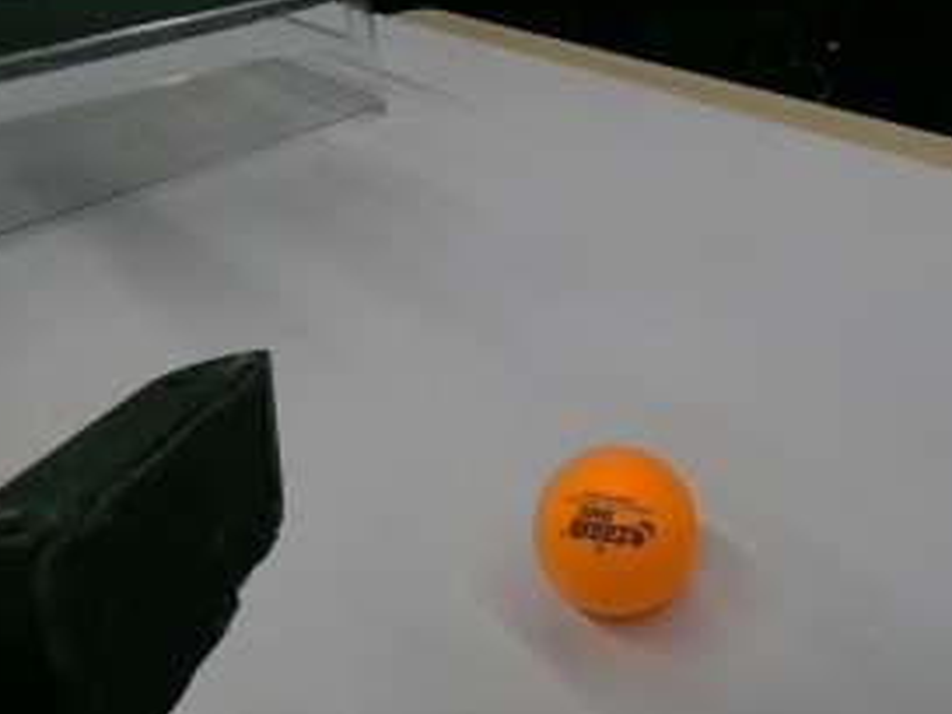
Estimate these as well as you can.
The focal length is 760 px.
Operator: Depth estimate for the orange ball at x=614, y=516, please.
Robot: 16.9 cm
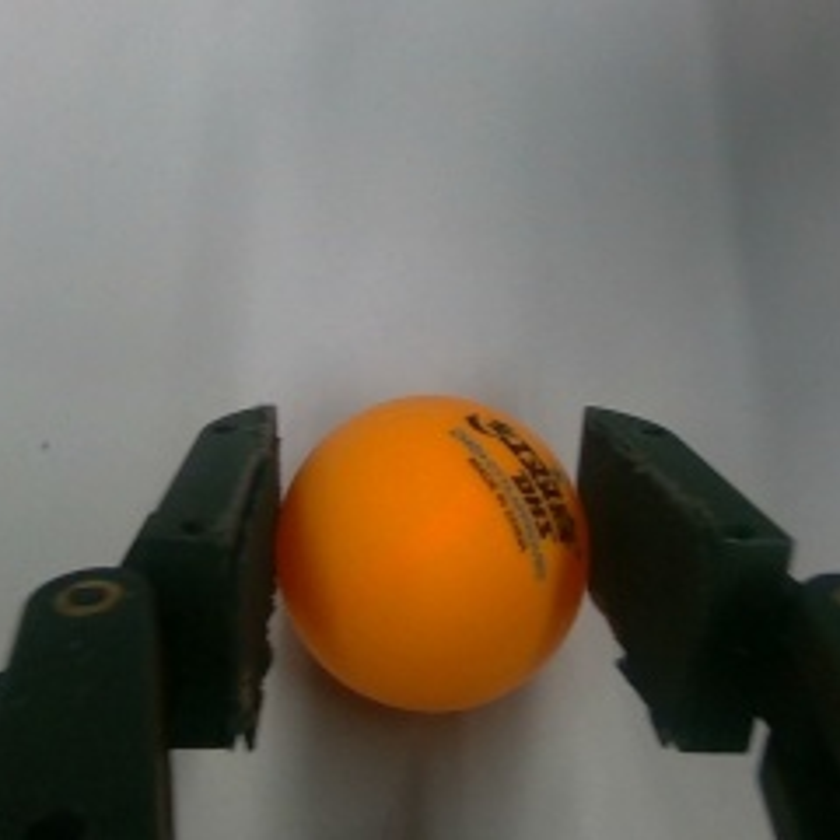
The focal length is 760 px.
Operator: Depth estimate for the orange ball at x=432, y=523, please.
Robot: 7.5 cm
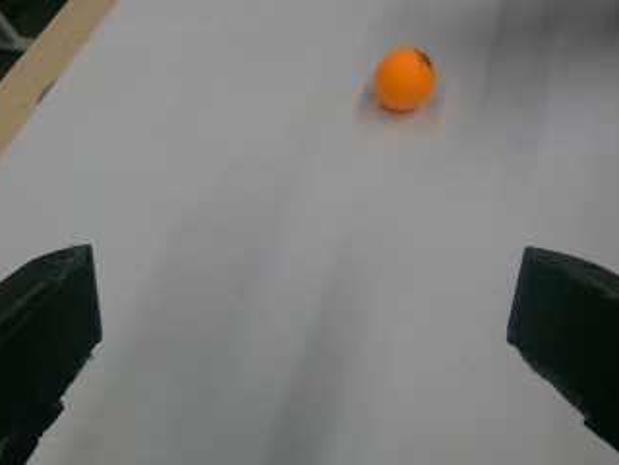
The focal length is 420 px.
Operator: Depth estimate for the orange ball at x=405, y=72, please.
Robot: 27.1 cm
